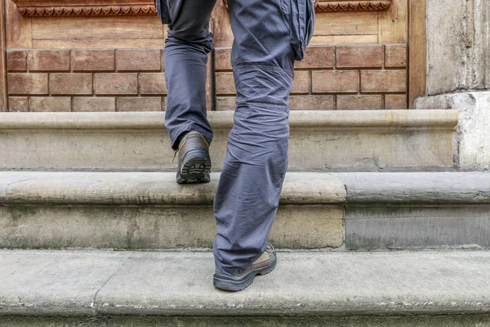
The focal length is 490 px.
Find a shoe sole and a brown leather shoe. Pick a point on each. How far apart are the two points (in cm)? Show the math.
Shoe sole: at (240, 283), depth ≈ 128.0 cm
Brown leather shoe: at (248, 274), depth ≈ 129.7 cm
Difference in the image plane ≈ 2.9 cm
Depth difference = 129.7 − 128.0 = 1.7 cm
Total distance = √(difference in the image plane² + depth difference²) = √(2.9² + 1.7²) = 3.4 cm
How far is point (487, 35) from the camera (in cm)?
173.7
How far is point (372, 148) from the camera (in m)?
1.702
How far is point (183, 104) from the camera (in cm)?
144.2
